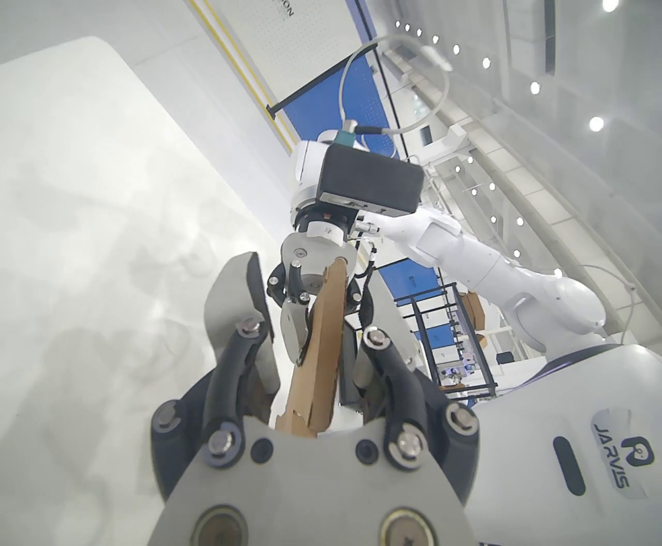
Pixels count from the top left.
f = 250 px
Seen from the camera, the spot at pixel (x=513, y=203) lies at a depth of 185.5 inches.
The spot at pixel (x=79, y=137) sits 10.2 inches from the camera.
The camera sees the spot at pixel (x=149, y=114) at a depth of 14.3 inches.
